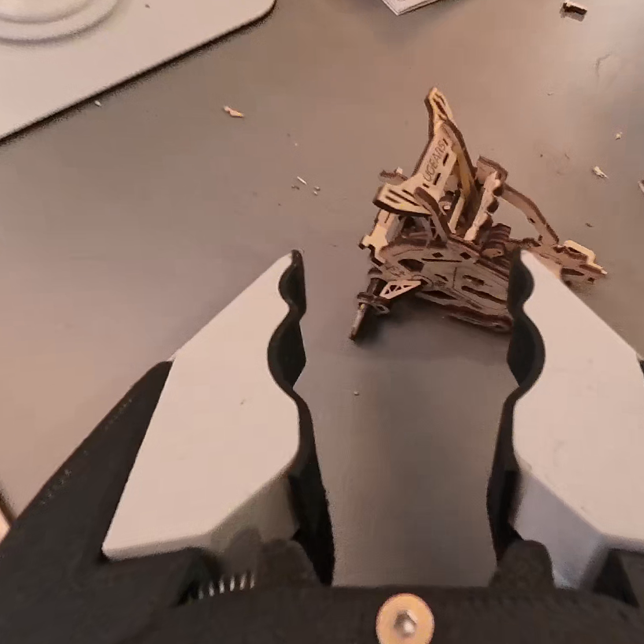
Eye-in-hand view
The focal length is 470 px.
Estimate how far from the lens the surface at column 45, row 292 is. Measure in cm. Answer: Depth: 22.2 cm.
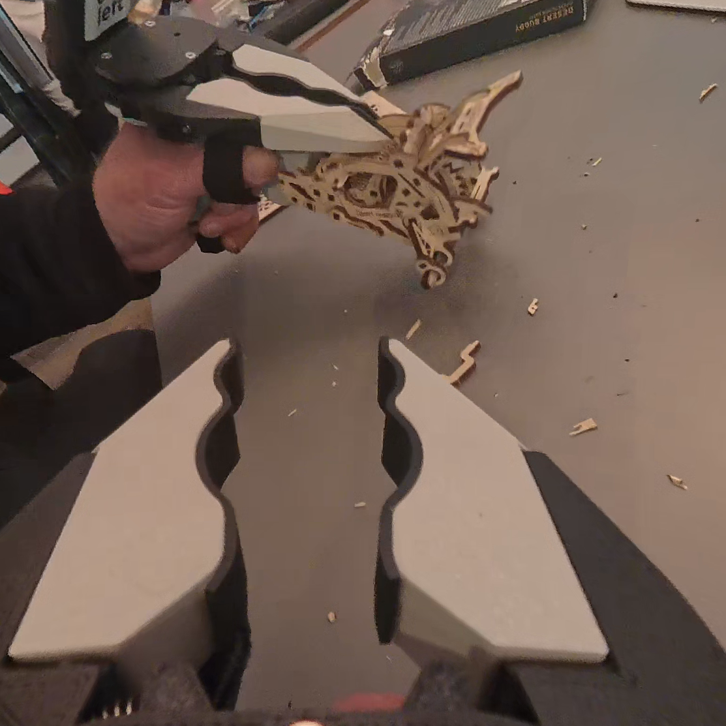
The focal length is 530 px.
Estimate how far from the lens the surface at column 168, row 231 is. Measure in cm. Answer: Depth: 32.0 cm.
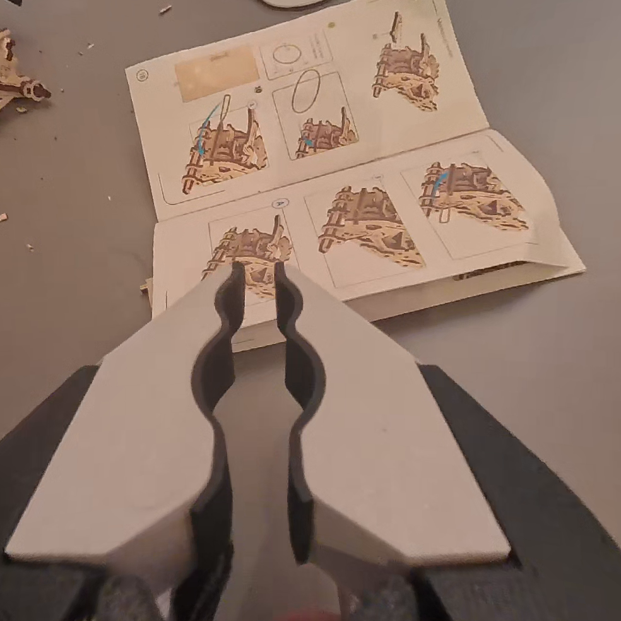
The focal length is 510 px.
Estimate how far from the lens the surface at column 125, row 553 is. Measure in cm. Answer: Depth: 6.1 cm.
